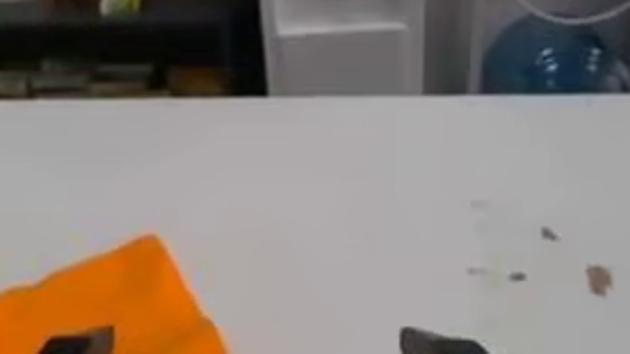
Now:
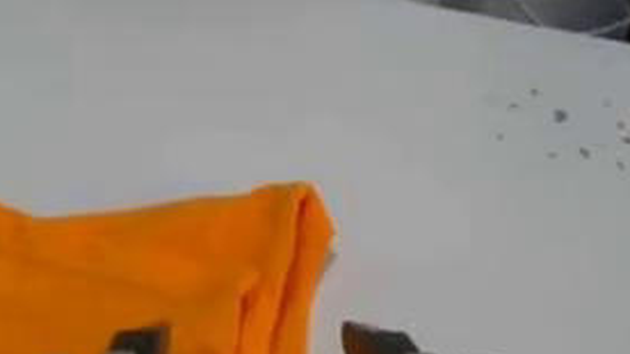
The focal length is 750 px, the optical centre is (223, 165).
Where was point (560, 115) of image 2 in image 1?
[607, 283]
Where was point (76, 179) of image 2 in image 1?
out of view
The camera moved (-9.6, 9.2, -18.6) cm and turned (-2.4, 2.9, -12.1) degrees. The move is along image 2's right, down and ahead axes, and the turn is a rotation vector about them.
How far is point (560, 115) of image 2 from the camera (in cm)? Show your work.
In image 1: (607, 283)
Lens distortion: small
With the camera's turn undone = (607, 283) rotated by (2.4, -2.9, 12.1) degrees = (529, 320)
Disparity in y = 320 − 115 = 205 px
Pixels from centre = 320 − 165 = 155 px
Depth = (focal length × move down − pixels from centre × move ahead) / disparity = (750 × 9.2 − 155 × (-18.6)) / 205 = (6900 − (-2883)) / 205 = 9783 / 205 = 47.7 cm
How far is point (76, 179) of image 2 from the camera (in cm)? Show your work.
In image 1: out of view, so can't triangulate
Depth by eye ≈ 37.3 cm
